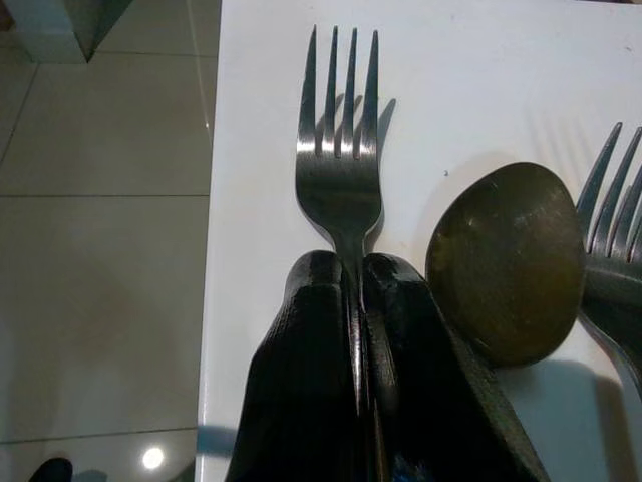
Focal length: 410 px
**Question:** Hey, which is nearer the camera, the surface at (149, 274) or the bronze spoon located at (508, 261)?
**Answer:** The bronze spoon located at (508, 261).

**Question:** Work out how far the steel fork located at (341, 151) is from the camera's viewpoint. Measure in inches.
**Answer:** ~4.8 inches.

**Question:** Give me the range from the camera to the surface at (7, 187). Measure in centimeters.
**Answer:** ~88.6 centimeters.

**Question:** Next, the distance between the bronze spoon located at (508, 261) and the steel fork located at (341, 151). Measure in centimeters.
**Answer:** ~5.6 centimeters.

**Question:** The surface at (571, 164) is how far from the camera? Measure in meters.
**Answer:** ~0.129 meters.

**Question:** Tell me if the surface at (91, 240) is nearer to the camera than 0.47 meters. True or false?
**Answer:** False.

